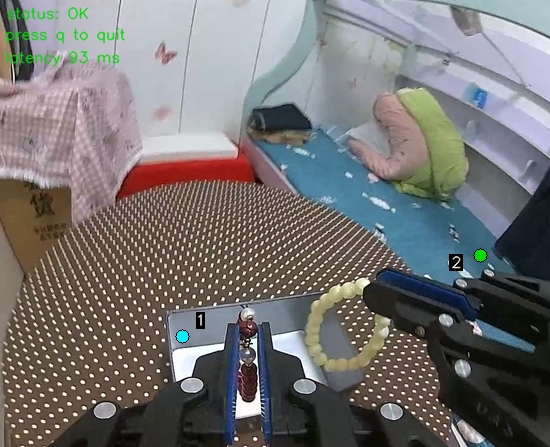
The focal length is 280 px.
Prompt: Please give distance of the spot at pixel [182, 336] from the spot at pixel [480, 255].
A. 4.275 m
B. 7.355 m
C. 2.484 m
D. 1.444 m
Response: D

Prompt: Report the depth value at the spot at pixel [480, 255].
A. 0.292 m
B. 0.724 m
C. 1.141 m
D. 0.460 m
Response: C

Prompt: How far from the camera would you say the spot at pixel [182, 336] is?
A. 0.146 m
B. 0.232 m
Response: B

